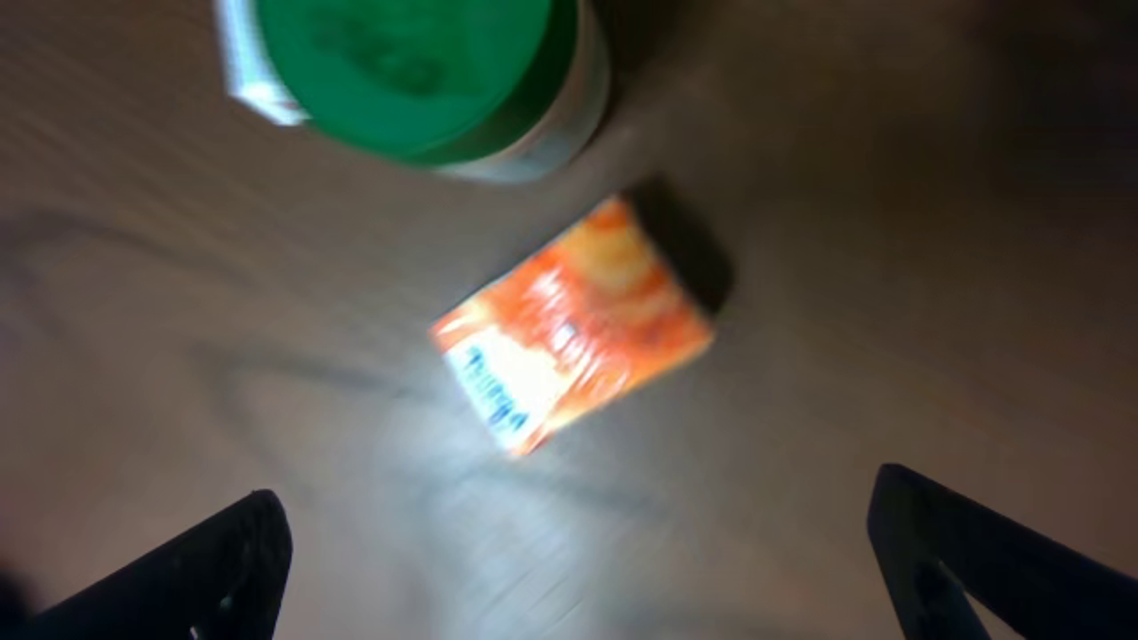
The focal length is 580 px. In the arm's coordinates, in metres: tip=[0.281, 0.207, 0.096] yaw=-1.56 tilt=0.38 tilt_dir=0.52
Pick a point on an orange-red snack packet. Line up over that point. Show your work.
Orange-red snack packet: pixel (587, 322)
Going straight down, the gripper lands at: (624, 388)
Gap right in the image ≈ -0.009 m
Gap up in the image ≈ 0.026 m
Image right, in the arm's axes = (cos(yaw), sin(yaw)) = (cos(-1.56), sin(-1.56)) = (0.011, -1.000)
Image up, in the arm's axes = (-sin(yaw), cos(yaw)) = (1.000, 0.011)
Move = gap right × image right + gap up × image up = -0.009 × (0.011, -1.000) + 0.026 × (1.000, 0.011) = (0.026, 0.009) m
Goal = tip + move = (0.281, 0.207) + (0.026, 0.009) = (0.307, 0.216) m
Distance to move = √(0.026² + 0.009²) = 0.028 m
Lined up to begin with (within 0.02 m)? 0.028 ≥ 0.02, so no
